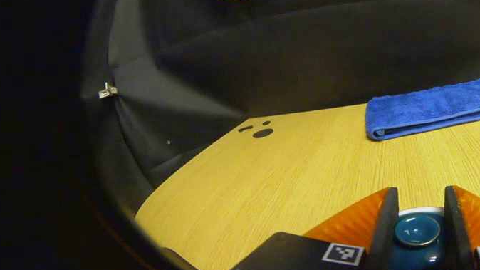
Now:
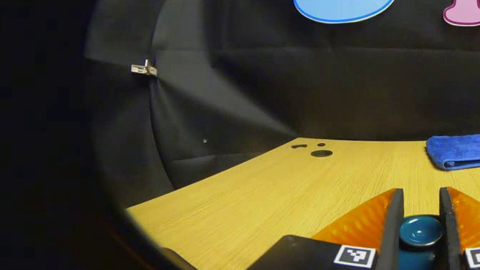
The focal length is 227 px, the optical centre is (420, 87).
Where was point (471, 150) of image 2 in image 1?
[408, 113]
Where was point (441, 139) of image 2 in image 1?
[381, 100]
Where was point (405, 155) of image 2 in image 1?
[342, 125]
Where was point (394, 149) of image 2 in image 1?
[334, 117]
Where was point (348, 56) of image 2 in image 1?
[270, 27]
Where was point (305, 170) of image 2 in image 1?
[244, 156]
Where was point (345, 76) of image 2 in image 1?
[271, 48]
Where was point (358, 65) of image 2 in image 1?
[281, 34]
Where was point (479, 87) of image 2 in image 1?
[418, 38]
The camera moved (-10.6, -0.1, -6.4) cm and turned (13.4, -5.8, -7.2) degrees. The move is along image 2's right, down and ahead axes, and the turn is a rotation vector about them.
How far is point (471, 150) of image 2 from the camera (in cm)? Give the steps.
Same point in image 1: (408, 113)
Lens distortion: too large to triangulate
Depth by eye: about 47.8 cm
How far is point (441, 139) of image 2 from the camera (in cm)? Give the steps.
Same point in image 1: (381, 100)
Lens distortion: too large to triangulate
Depth by eye: about 60.3 cm
